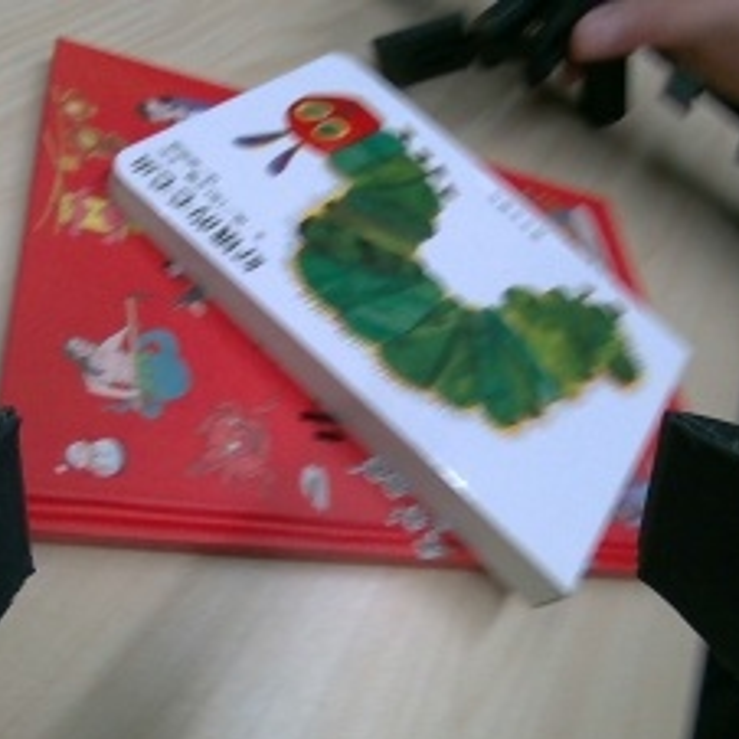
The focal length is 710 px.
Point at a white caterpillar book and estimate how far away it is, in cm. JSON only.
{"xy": [485, 358], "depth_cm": 22.2}
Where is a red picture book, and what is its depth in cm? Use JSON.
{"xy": [188, 456], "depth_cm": 18.6}
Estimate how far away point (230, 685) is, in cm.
17.2
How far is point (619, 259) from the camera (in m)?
0.305
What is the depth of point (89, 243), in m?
0.207
